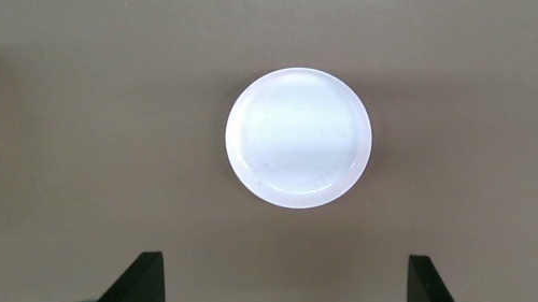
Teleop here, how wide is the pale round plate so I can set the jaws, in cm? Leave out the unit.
18.5
